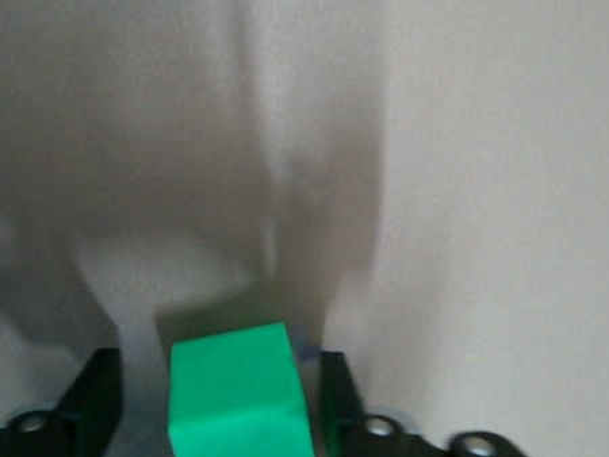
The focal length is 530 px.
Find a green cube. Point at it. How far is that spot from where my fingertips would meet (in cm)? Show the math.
Where the fingertips would meet: at (220, 398), depth ≈ 16.4 cm
Green cube: at (238, 421), depth ≈ 12.3 cm
Forward = object depth − fingertip depth = 12.3 − 16.4 = -4.1 cm
Right of the fingertips ≈ 0.7 cm
Down from the fingertips ≈ -1.0 cm
Total distance = √(forward² + right² + down²) = √((-4.1)² + 0.7² + (-1.0)²) = 4.3 cm
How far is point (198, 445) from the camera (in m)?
0.123
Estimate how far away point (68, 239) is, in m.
0.147
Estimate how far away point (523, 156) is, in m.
0.150
